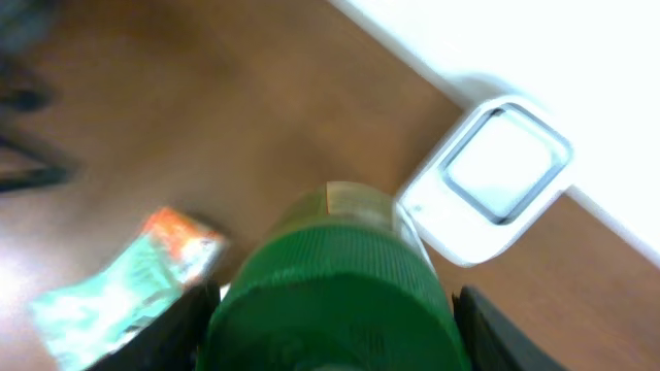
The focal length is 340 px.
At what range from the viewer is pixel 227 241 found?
0.344 metres

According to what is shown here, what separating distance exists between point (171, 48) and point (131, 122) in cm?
10.8

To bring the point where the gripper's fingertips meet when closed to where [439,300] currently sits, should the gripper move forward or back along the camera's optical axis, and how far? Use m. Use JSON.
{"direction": "back", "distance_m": 0.018}

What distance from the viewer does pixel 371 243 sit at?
0.268 ft

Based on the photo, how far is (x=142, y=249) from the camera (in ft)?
1.003

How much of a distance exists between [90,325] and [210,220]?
13.6 centimetres

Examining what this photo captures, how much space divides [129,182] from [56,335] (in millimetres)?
157

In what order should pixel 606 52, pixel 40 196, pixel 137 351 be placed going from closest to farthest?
pixel 137 351
pixel 606 52
pixel 40 196

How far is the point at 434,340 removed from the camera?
6.8 cm

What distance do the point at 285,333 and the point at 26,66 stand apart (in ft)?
1.797

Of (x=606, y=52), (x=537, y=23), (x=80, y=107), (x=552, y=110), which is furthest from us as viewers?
(x=80, y=107)

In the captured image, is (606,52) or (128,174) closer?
(606,52)

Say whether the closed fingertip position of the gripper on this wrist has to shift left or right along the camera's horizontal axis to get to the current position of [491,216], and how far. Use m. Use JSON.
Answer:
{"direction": "right", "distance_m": 0.134}

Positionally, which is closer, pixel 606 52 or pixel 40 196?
pixel 606 52

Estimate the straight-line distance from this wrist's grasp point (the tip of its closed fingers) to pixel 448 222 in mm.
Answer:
223

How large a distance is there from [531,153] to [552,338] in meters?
0.174

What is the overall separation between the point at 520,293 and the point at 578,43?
21.9 cm

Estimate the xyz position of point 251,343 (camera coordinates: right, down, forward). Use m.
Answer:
(-0.016, 0.034, 0.071)

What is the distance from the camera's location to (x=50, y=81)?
415mm

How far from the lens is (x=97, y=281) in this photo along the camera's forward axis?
306mm

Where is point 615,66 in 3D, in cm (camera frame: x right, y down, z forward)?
(20.5, -8.4, 23.5)

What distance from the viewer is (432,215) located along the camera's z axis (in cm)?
30.5

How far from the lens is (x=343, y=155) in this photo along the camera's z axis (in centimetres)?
36.5

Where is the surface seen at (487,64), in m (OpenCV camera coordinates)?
(0.157, -0.118, 0.326)

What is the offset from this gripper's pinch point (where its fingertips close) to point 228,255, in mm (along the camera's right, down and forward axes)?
(-100, 37, 244)

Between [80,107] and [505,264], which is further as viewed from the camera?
[80,107]

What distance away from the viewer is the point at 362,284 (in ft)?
0.224
